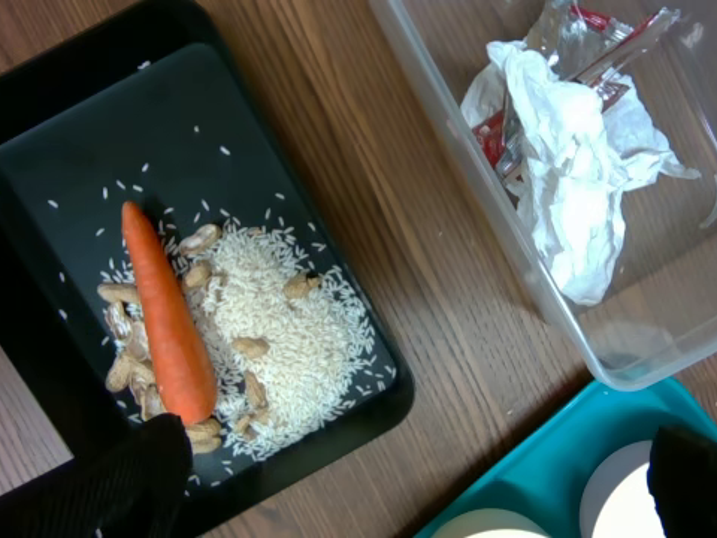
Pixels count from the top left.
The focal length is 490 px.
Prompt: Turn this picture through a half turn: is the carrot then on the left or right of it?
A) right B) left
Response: A

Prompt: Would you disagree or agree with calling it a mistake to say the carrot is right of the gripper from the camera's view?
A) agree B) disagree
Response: A

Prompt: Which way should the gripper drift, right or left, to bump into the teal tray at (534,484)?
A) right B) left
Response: A

